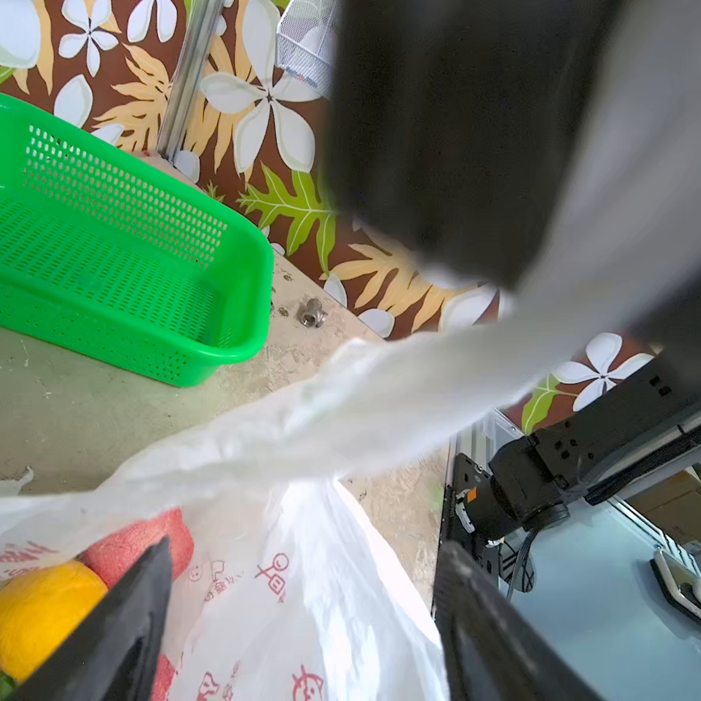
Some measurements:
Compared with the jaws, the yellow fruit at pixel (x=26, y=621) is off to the left.
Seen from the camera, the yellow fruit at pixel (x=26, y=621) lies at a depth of 19.9 centimeters.
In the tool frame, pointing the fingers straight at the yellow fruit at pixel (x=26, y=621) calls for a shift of 14.3 centimeters left and 11.9 centimeters down.
